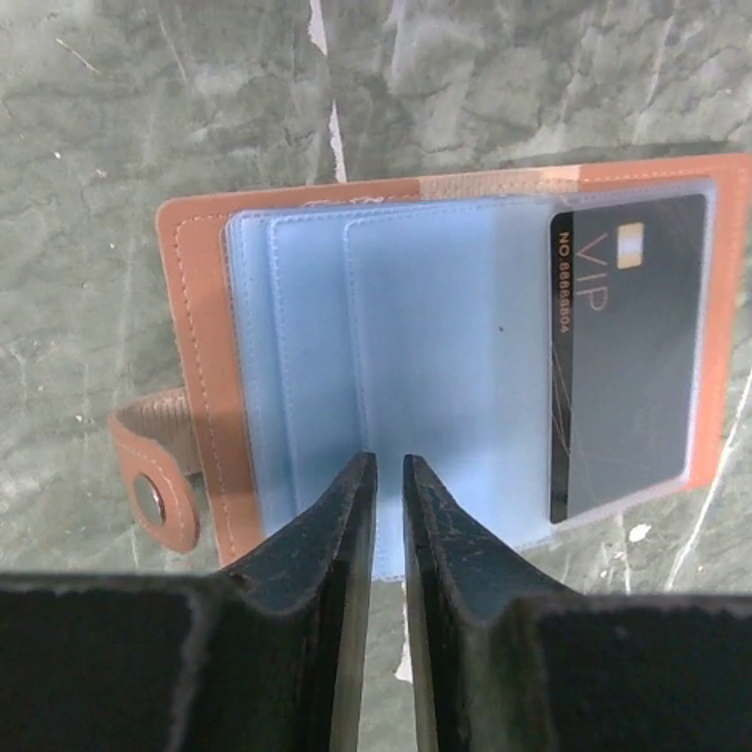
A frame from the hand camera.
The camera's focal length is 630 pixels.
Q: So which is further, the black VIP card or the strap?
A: the black VIP card
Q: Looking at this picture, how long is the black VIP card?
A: 8.6 centimeters
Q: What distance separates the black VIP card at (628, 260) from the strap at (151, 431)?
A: 12.6 centimeters
